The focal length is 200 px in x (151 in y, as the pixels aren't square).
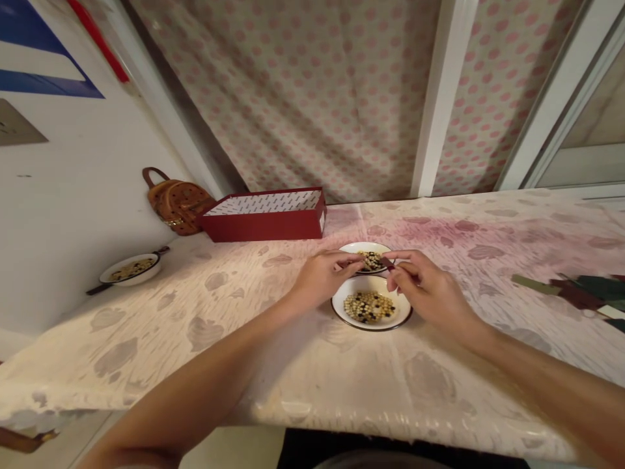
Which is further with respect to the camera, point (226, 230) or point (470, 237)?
point (226, 230)

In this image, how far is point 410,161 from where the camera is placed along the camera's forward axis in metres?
0.727

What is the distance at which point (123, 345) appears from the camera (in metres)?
0.337

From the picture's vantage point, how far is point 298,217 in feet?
1.706

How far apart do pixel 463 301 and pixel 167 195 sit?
739mm

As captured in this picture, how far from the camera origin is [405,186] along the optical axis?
80.9 cm

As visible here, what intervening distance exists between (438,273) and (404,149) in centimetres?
67.1

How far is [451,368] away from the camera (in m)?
0.239

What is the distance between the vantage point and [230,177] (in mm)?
934

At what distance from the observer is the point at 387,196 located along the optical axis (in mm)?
872

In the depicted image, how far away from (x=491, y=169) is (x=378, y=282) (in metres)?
0.783

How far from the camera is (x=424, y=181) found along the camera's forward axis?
0.669 meters

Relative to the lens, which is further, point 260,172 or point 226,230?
point 260,172

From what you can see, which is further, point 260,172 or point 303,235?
point 260,172

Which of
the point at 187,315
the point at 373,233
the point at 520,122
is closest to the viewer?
the point at 187,315

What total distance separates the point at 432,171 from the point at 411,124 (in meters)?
0.207

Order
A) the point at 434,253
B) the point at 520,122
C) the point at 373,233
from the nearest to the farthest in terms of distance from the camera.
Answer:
the point at 434,253
the point at 373,233
the point at 520,122

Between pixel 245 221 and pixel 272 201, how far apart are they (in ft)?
0.618

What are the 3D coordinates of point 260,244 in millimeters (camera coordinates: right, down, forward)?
(-141, 36, 556)

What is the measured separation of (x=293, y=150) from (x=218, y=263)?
57.1 cm

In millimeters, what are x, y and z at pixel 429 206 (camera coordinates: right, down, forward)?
(364, -119, 625)

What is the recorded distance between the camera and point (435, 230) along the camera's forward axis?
0.500 meters

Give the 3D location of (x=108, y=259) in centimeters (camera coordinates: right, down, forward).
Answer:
(-49.1, 7.9, 50.1)
